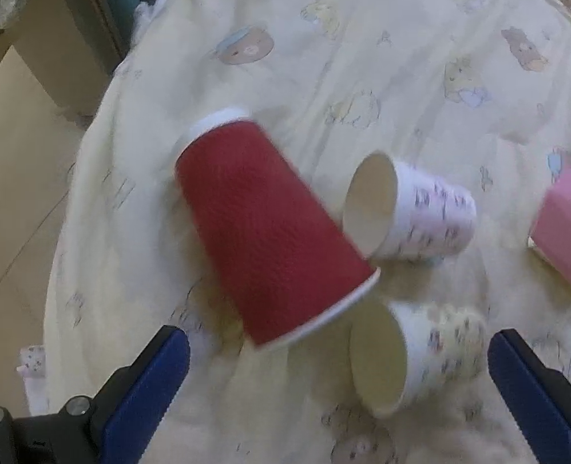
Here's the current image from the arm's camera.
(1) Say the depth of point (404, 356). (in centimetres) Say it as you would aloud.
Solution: Sixteen centimetres.
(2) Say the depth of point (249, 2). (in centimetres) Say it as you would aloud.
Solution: Thirty centimetres.
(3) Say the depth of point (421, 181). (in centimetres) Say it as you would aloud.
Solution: Twenty centimetres.
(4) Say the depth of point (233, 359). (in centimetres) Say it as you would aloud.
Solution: Twenty-three centimetres.
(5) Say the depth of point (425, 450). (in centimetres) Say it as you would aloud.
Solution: Twenty centimetres.
